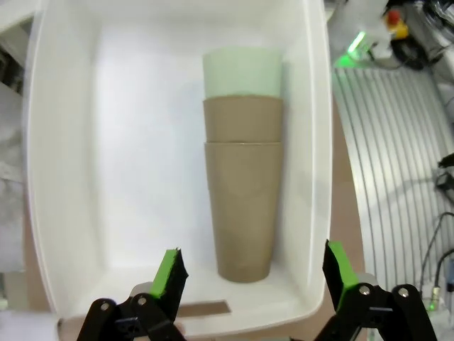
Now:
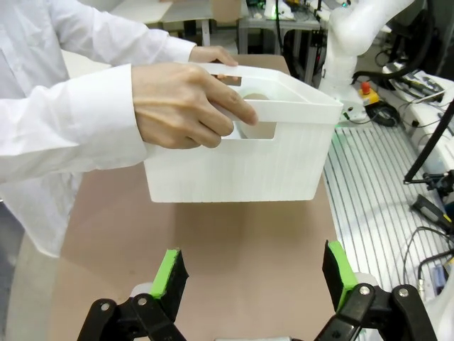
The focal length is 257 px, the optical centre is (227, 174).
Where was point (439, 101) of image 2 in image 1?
out of view
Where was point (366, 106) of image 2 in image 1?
[392, 42]
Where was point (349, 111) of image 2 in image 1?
[373, 48]
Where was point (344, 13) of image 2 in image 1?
out of view
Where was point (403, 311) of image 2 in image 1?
on the gripper
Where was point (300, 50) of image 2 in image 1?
out of view
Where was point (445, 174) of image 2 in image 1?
out of view
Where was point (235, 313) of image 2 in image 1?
out of view
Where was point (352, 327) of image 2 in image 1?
on the gripper
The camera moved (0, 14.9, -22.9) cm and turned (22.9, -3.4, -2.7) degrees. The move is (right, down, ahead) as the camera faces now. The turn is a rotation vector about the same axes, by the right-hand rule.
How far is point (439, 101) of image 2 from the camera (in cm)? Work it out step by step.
Match in image 1: out of view, so can't triangulate
Depth ≈ 85.9 cm
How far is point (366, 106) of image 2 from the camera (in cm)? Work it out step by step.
Match in image 1: (392, 42)
Lens distortion: too large to triangulate
Depth ≈ 94.8 cm
